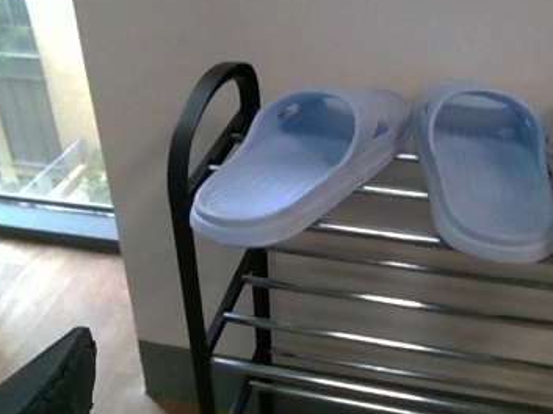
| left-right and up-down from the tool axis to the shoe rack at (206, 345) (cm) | 8.8 left / 28.2 down |
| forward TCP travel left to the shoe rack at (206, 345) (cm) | 31.0 |
